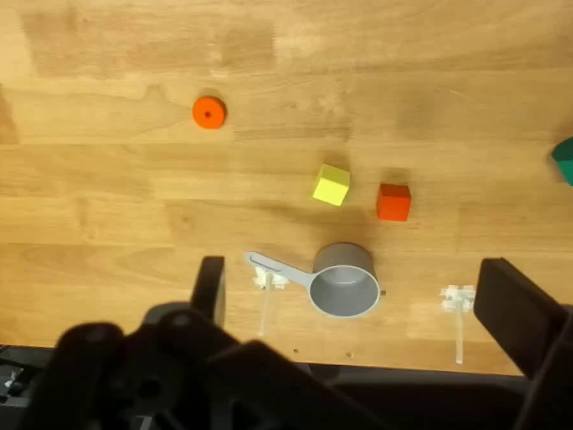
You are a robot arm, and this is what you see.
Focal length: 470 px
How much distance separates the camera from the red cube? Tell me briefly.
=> Roughly 0.536 m.
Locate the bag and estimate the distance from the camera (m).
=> I can't find the bag in this picture.
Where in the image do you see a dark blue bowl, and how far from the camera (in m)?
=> I can't find the dark blue bowl in this picture.
